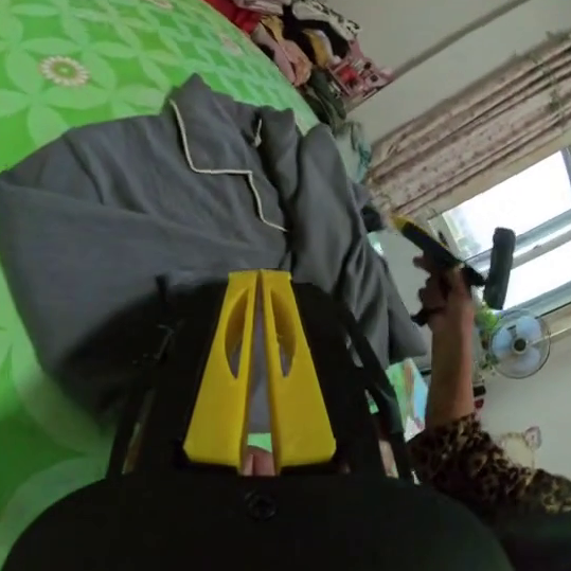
Prompt: Which is the closer of the two, point (458, 144) or point (392, 158)?
A) point (458, 144)
B) point (392, 158)
Response: A) point (458, 144)

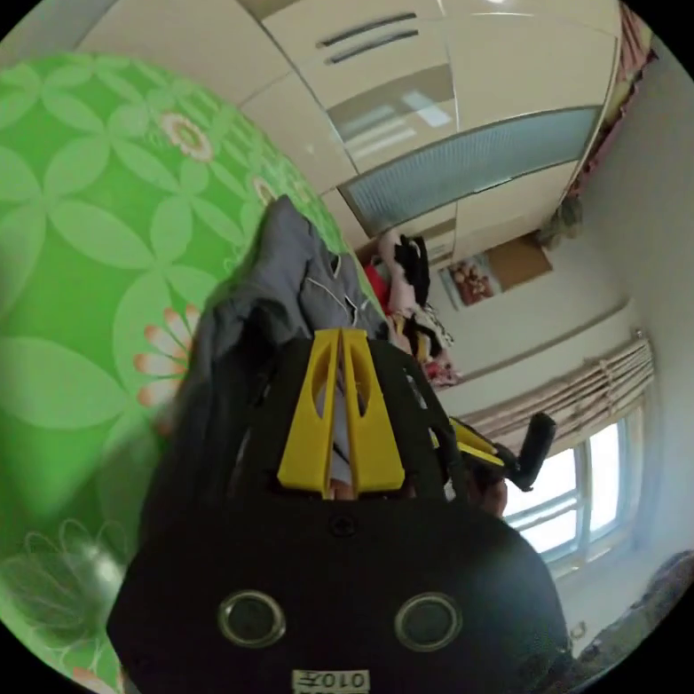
Prompt: Which is the closer of the two, point (464, 376) or point (413, 290)?
A) point (464, 376)
B) point (413, 290)
Response: B) point (413, 290)

